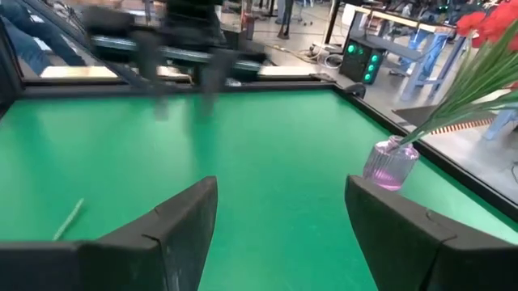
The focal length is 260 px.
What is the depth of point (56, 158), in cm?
38.8
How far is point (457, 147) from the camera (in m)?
2.381
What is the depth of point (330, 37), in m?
4.425
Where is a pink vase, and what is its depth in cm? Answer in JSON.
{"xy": [389, 164], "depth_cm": 38.7}
